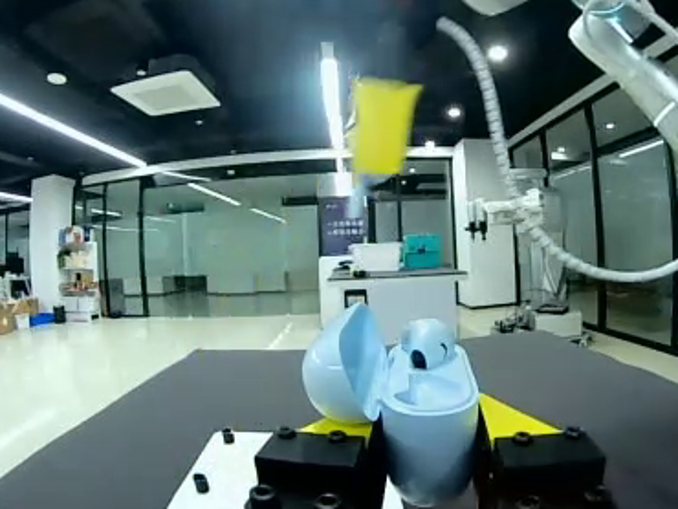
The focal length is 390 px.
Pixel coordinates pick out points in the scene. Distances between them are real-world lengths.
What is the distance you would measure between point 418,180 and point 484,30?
2.215m

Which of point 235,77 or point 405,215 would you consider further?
point 405,215

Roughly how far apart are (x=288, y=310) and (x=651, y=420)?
4.649m

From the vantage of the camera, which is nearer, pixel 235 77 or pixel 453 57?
pixel 453 57

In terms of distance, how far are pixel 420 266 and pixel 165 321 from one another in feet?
12.373

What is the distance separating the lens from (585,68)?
2.614 metres

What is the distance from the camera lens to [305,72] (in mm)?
3416

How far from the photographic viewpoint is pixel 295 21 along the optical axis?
2621mm

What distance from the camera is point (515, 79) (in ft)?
10.207

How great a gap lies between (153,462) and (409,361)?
0.970 ft

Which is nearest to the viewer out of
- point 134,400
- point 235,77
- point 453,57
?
point 134,400

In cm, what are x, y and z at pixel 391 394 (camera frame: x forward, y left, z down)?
(9.7, -1.3, 3.7)

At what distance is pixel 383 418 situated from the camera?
9.7cm

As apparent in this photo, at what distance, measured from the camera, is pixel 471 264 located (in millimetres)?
3955

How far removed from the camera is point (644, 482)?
0.160 m

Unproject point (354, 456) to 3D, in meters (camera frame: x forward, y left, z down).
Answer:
(0.077, -0.001, 0.044)

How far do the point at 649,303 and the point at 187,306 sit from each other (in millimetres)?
5253

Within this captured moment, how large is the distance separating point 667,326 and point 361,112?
277.4 centimetres

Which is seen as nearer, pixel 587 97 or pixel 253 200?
pixel 587 97

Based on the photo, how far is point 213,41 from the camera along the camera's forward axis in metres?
2.840

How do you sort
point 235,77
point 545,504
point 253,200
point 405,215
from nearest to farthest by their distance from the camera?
1. point 545,504
2. point 235,77
3. point 405,215
4. point 253,200

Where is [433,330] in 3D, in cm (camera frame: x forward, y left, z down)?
(10.7, -2.7, 2.2)

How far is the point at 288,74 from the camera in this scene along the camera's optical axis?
11.329ft
